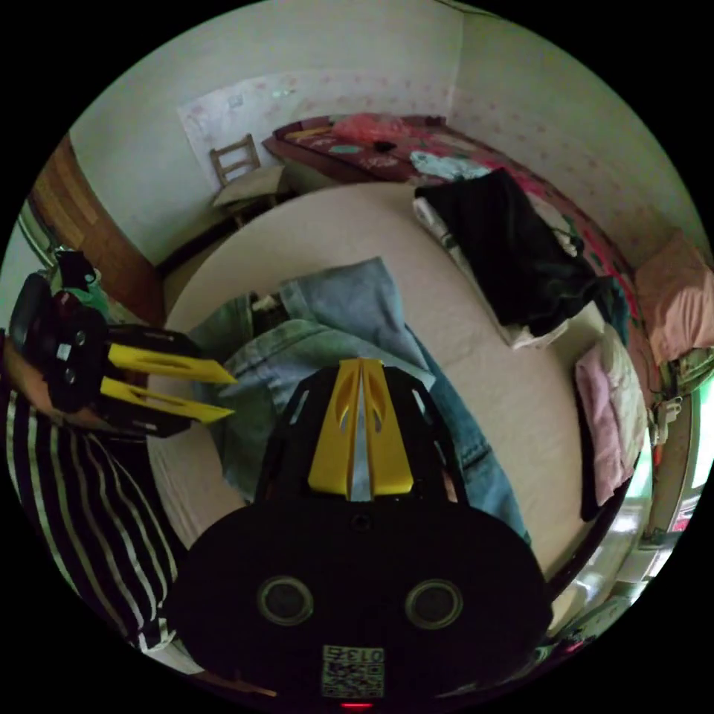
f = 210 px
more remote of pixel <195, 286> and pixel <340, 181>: Pixel <340, 181>
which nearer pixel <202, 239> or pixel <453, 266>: Pixel <453, 266>
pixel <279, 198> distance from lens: 52.4 inches
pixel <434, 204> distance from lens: 12.9 inches
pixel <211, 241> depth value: 52.8 inches
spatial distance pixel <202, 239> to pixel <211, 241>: 3.3 inches
